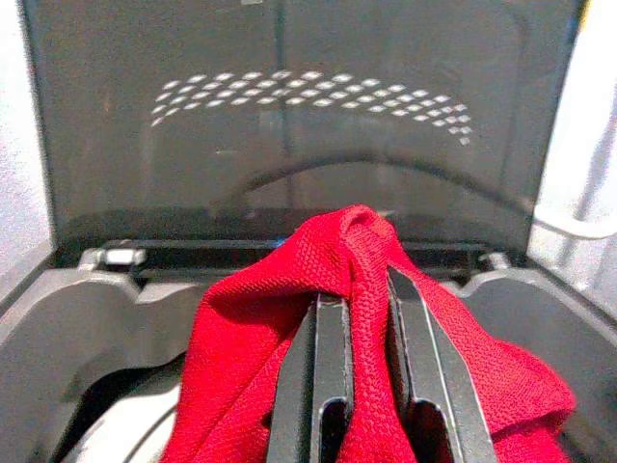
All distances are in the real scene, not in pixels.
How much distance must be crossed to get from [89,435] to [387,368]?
0.36m

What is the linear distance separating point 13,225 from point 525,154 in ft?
1.86

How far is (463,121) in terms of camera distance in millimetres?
330

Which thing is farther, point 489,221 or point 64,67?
point 489,221

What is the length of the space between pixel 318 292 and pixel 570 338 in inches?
11.62

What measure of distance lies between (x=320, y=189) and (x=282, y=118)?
0.07 m

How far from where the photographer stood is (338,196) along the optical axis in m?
0.35

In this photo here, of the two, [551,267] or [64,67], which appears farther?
[551,267]

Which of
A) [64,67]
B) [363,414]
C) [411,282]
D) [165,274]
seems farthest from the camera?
[165,274]

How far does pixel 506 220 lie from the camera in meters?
0.37

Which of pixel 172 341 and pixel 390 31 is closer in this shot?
pixel 390 31

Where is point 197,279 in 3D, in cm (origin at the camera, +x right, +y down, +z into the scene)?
(-10.0, 4.2, 34.2)

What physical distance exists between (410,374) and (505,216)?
34.2 cm

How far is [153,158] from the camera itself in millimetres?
317

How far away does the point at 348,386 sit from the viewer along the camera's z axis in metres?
0.07

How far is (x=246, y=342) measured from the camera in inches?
4.36

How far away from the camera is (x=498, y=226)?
0.37m

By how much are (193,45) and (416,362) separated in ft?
0.95

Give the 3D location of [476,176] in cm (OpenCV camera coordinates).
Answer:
(14.8, -4.9, 35.2)

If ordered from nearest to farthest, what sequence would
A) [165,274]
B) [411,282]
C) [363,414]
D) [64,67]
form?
[363,414]
[411,282]
[64,67]
[165,274]

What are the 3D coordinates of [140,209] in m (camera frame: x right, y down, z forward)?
(-0.146, -0.018, 0.333)

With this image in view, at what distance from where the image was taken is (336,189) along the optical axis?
13.58 inches

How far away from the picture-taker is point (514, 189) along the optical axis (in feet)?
1.18
